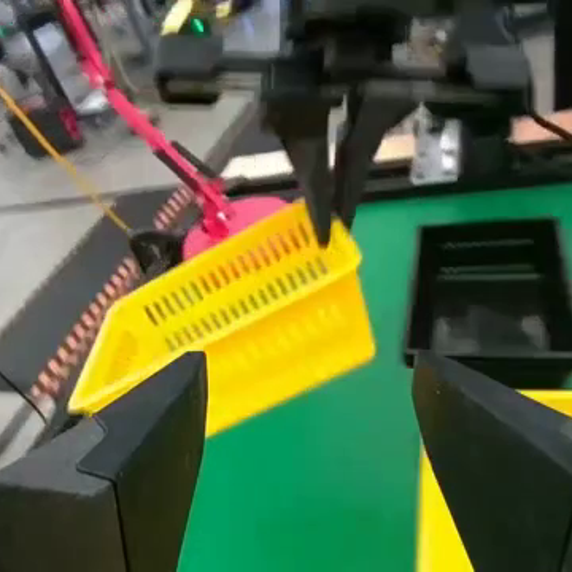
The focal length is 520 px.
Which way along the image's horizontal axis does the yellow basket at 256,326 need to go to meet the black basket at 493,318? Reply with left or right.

Right.

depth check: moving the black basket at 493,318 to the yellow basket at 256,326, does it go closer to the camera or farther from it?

Closer.

